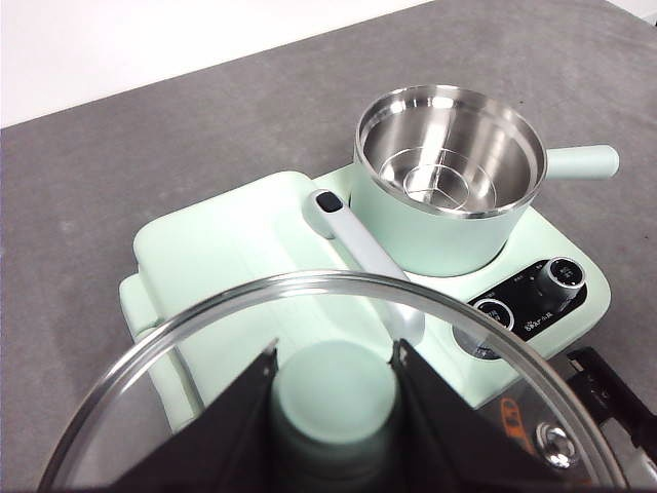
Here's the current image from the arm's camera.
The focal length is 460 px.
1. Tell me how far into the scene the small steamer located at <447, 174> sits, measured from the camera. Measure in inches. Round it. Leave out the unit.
18
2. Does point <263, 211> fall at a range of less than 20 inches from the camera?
Yes
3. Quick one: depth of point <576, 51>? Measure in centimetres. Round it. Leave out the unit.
75
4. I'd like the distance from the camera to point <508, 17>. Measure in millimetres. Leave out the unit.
801
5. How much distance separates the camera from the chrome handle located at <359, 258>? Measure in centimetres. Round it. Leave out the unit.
34
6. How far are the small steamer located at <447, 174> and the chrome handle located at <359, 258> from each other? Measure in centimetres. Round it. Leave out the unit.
16
